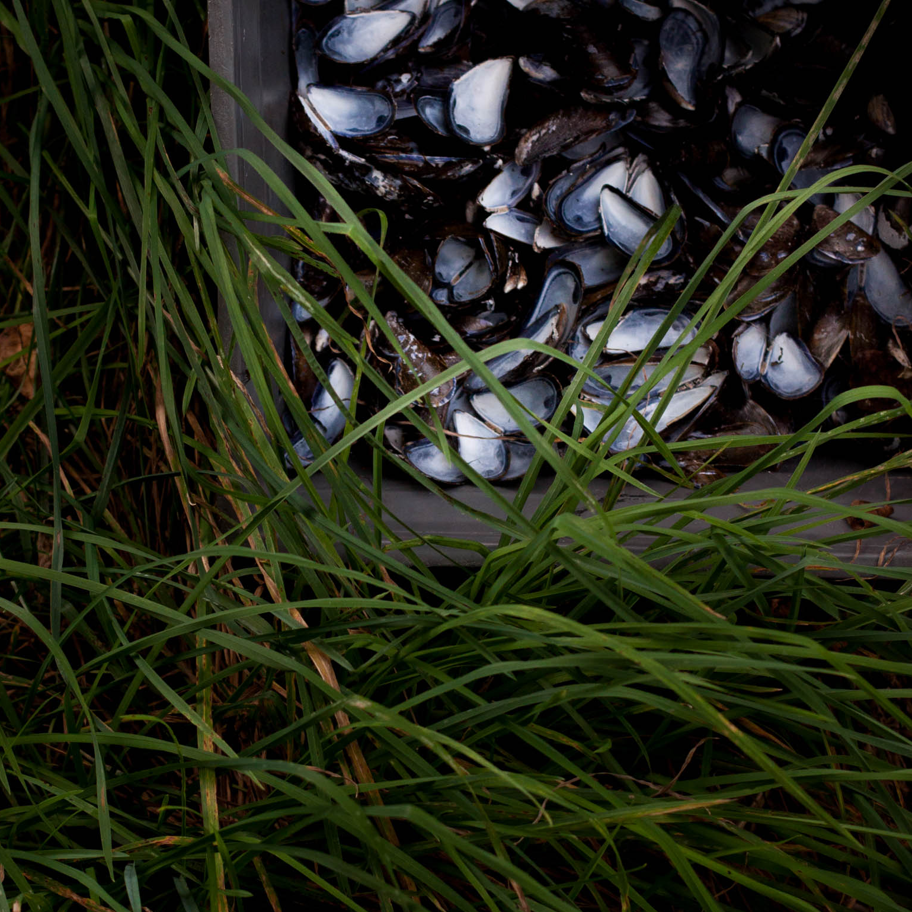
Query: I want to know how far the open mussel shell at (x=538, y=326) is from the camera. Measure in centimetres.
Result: 62 cm
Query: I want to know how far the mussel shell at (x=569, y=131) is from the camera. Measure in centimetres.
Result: 63 cm
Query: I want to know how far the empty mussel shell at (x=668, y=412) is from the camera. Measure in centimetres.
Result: 61 cm
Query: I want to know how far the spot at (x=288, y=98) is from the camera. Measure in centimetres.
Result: 63 cm
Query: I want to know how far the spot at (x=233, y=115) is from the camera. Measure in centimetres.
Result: 54 cm
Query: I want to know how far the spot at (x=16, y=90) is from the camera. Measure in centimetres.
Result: 64 cm
